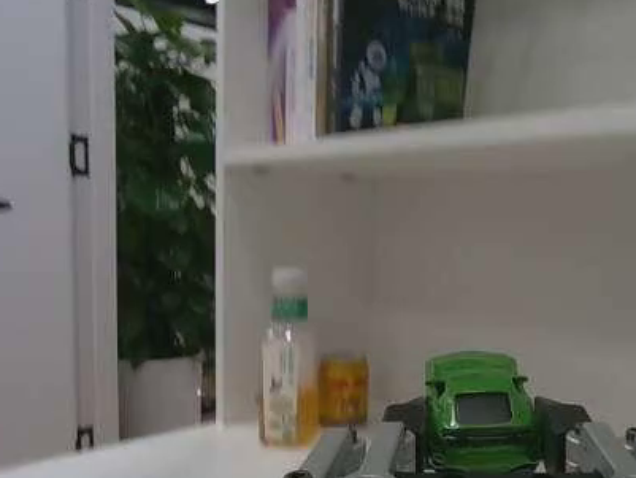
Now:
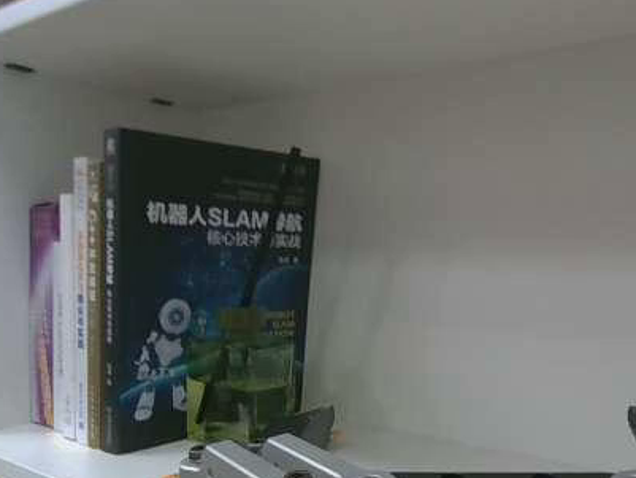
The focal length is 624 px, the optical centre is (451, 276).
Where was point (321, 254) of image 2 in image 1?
[478, 31]
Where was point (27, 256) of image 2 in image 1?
[266, 31]
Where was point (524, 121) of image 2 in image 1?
out of view
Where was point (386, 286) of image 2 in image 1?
[532, 45]
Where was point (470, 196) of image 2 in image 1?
out of view
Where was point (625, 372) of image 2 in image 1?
out of view
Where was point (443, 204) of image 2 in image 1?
out of view
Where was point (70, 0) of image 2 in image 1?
out of view
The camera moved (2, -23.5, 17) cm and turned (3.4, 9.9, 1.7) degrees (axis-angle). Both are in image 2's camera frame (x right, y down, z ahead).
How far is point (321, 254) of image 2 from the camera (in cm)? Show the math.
Match in image 1: (478, 31)
Lens distortion: small
Corrected for the turn = (478, 31) rotated by (-3.4, -9.9, -1.7) degrees = (364, 72)
Disparity in y = 72 - 254 = -182 px
Pixels from centre = 72 - 276 = -204 px
Depth = (focal length * move down - pixels from centre * move ahead) / disparity = (624 * (-23.5) - (-204) * 17) / (-182) = (-14664 - (-3468)) / (-182) = -11196 / (-182) = 61.5 cm
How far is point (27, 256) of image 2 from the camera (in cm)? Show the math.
Match in image 1: (266, 31)
Lens distortion: small
Corrected for the turn = (266, 31) rotated by (-3.4, -9.9, -1.7) degrees = (139, 65)
Disparity in y = 65 - 256 = -191 px
Pixels from centre = 65 - 276 = -211 px
Depth = (focal length * move down - pixels from centre * move ahead) / disparity = (624 * (-23.5) - (-211) * 17) / (-191) = (-14664 - (-3587)) / (-191) = -11077 / (-191) = 58.0 cm
